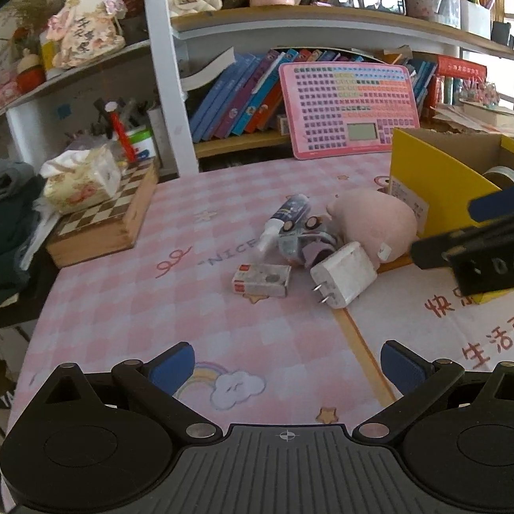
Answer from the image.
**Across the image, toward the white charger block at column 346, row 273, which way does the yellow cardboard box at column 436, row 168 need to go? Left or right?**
Left

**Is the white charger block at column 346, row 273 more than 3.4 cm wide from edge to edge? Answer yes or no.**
Yes

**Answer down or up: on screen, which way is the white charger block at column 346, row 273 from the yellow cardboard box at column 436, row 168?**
Down

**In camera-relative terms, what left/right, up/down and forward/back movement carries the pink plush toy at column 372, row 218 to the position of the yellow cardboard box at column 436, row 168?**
Right 8.1 cm, up 6.2 cm, forward 0.9 cm

